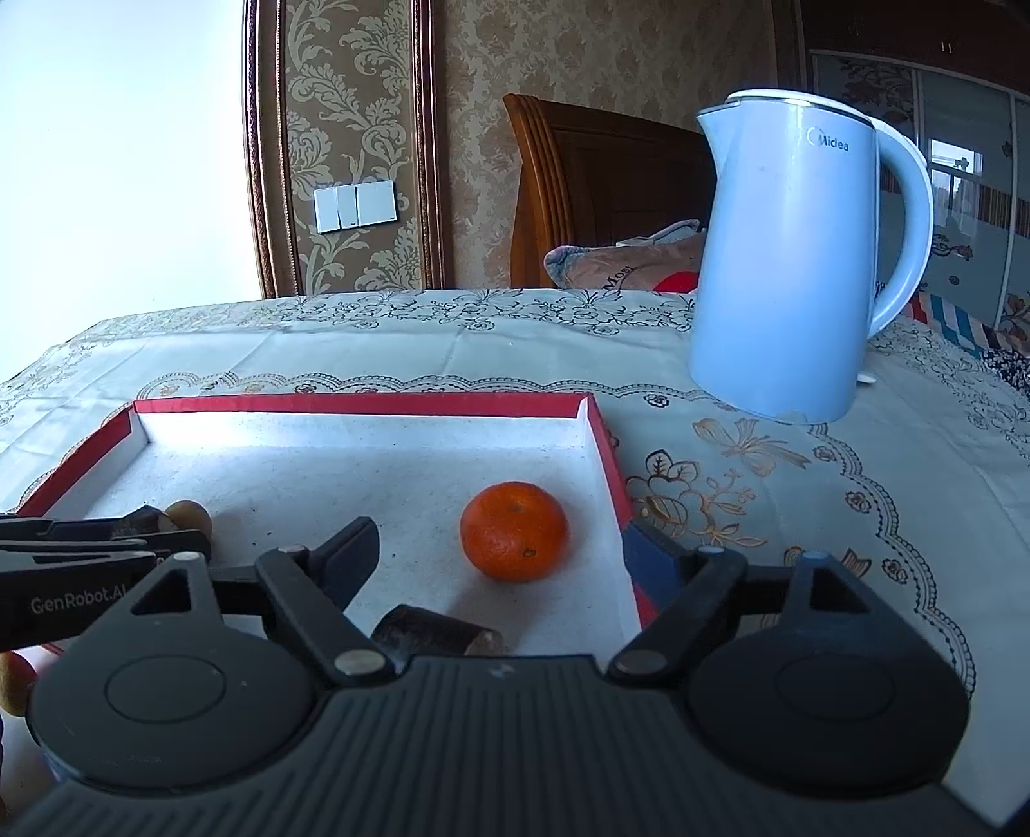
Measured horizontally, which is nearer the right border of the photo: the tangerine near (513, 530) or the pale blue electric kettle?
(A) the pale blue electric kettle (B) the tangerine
(A) the pale blue electric kettle
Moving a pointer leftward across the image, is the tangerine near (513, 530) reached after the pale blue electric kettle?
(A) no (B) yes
(B) yes
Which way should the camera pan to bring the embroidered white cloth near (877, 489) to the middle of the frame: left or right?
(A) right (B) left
(A) right
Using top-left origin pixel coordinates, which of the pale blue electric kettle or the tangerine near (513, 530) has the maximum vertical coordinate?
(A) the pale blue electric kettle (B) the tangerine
(B) the tangerine
